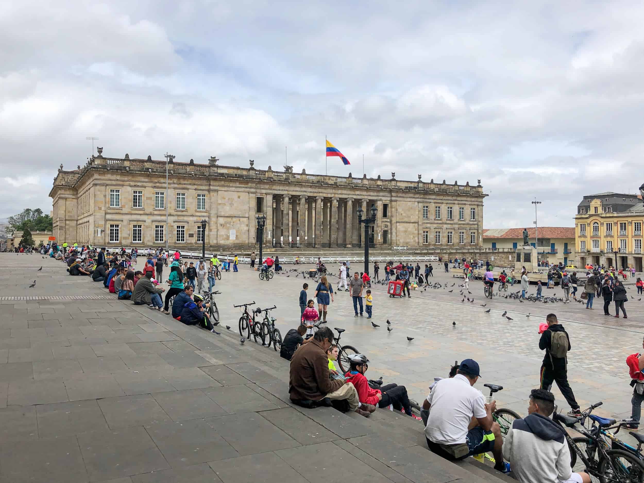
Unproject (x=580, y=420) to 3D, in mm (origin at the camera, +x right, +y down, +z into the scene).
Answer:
(3115, 2153, 5785)

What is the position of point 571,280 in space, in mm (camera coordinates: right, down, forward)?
(12944, 2043, 24859)

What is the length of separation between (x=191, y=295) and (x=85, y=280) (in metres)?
12.5

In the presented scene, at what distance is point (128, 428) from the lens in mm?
5133

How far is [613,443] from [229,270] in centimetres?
3319

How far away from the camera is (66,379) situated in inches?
273

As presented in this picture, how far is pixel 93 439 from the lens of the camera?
189 inches

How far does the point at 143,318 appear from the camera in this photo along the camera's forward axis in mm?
12547

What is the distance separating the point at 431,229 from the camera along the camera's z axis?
7125 cm

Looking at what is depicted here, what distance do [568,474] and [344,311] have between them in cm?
1420

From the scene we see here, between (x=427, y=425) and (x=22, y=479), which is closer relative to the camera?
(x=22, y=479)

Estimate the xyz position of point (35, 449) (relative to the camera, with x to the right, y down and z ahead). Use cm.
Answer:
(-270, 196, 452)

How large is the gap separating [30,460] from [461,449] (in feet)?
13.1

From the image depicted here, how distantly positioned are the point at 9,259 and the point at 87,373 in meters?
42.3

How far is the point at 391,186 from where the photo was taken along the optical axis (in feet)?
222

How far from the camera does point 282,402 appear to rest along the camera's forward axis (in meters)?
6.18

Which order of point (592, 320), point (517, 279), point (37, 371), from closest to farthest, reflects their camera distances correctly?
point (37, 371) < point (592, 320) < point (517, 279)

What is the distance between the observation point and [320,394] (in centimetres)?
603

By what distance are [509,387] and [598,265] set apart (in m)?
80.4

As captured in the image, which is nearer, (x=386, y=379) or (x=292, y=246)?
(x=386, y=379)

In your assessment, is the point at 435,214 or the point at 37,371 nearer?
the point at 37,371

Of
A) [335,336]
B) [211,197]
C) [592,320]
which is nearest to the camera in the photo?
[335,336]

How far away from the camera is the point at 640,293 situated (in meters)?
30.0
